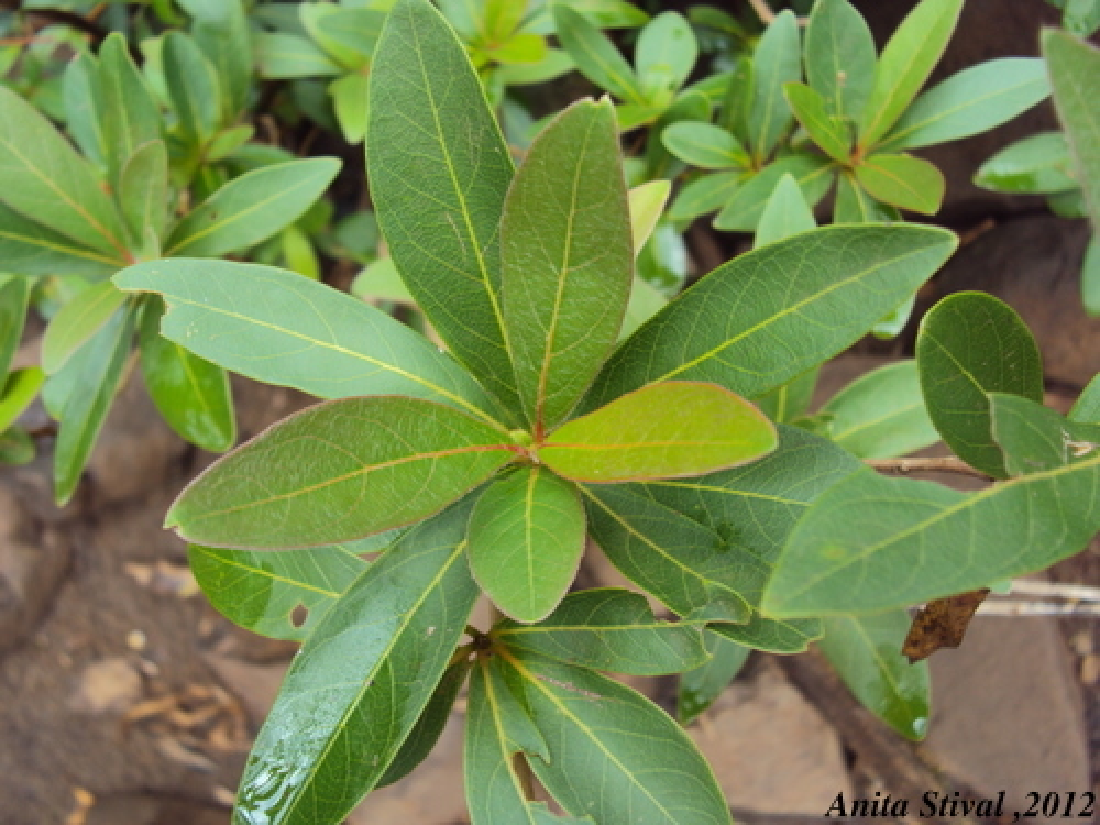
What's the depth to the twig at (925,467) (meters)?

Roughly 0.247 meters.

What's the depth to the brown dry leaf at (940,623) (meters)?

Roughly 0.231 meters.

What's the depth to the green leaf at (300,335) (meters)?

Roughly 0.214 meters.

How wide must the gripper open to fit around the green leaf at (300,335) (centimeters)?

Roughly 2.1 centimeters.

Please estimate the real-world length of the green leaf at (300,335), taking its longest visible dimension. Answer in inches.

Roughly 3.0 inches.

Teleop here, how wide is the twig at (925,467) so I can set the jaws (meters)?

Roughly 0.003 meters.

